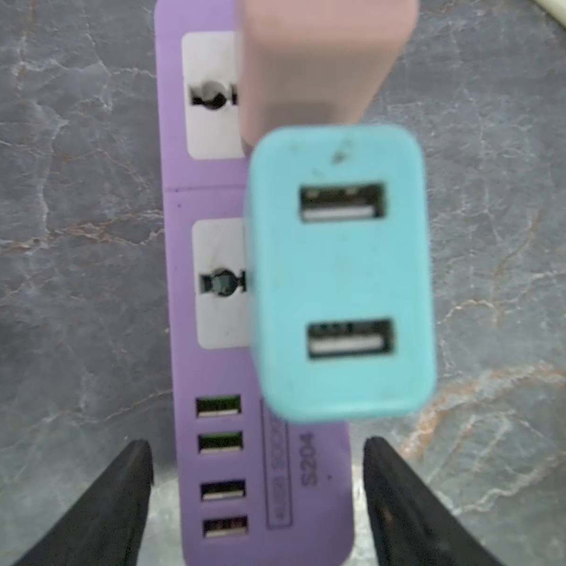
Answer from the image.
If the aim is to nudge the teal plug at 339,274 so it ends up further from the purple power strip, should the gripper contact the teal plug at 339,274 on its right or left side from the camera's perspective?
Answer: left
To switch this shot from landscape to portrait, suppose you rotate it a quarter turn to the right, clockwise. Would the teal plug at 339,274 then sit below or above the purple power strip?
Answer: below
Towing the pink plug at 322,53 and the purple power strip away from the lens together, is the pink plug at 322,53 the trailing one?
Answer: yes
